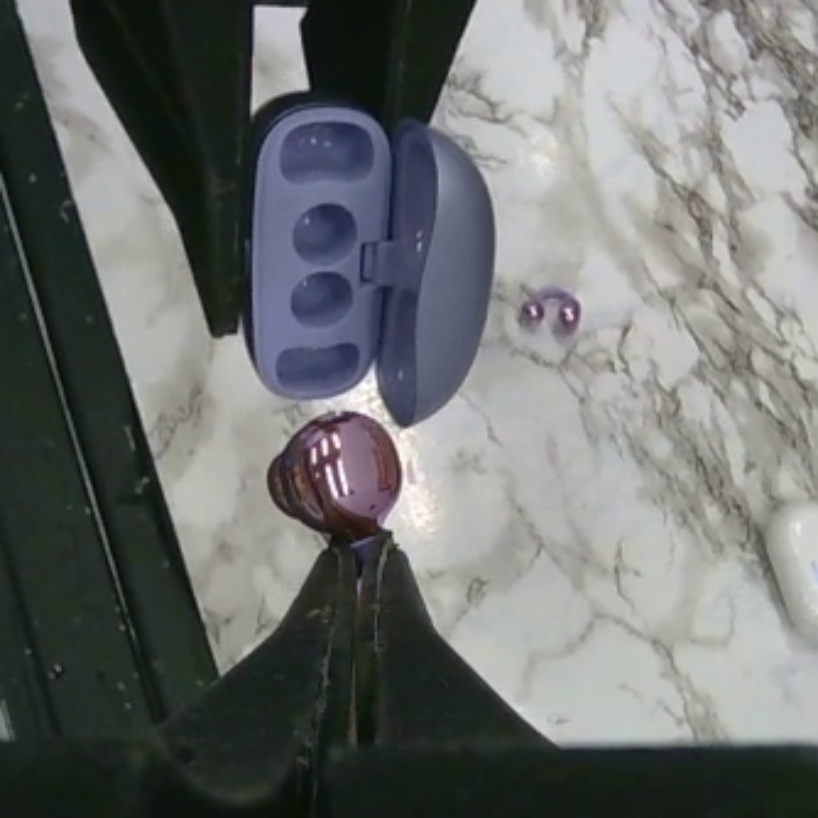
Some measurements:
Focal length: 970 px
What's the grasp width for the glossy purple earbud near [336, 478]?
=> around 1.7 cm
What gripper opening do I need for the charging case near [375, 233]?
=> around 4.7 cm
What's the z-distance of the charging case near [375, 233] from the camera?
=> around 19.4 cm
